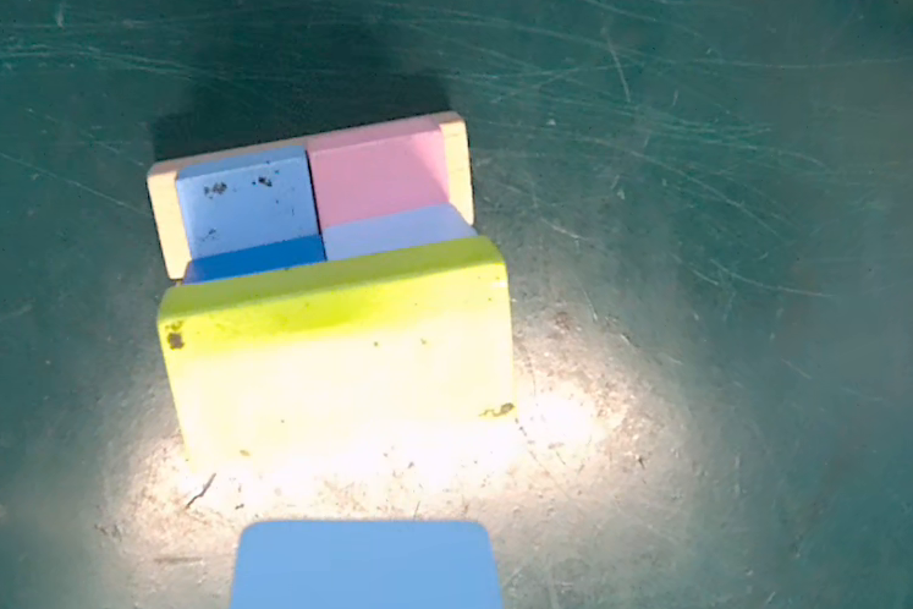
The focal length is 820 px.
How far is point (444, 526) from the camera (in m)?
0.10
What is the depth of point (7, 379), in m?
0.22
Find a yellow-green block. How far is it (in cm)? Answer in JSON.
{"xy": [350, 349], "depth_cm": 14.3}
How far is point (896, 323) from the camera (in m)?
0.24
